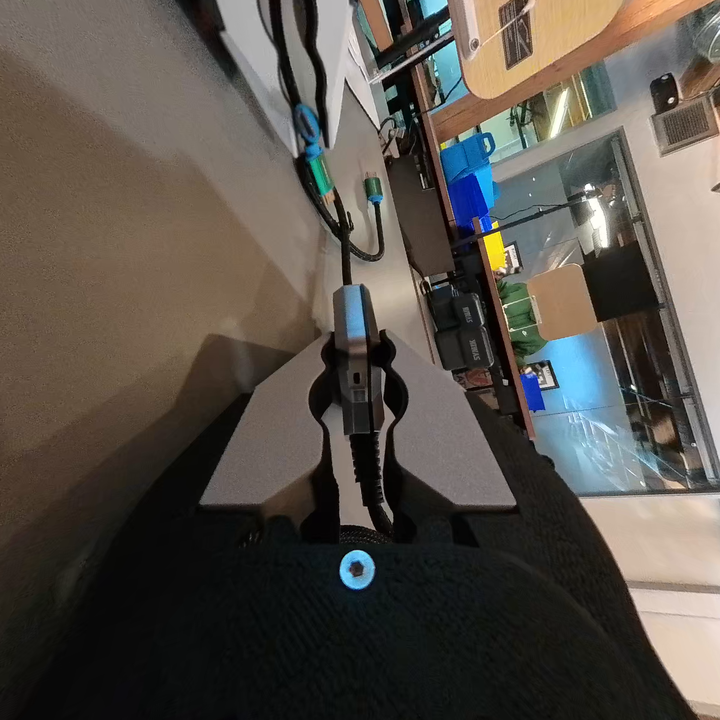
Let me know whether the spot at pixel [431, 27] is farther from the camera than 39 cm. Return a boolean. True
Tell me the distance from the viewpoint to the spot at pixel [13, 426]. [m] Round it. The camera is 0.07 m from the spot at pixel [13, 426].
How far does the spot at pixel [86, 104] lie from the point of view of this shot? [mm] It's roughly 100 mm from the lens.
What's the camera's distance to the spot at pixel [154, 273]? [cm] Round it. Depth: 11 cm.
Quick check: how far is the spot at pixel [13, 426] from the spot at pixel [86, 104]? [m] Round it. My estimate is 0.10 m.
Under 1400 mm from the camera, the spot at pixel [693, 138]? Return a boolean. False
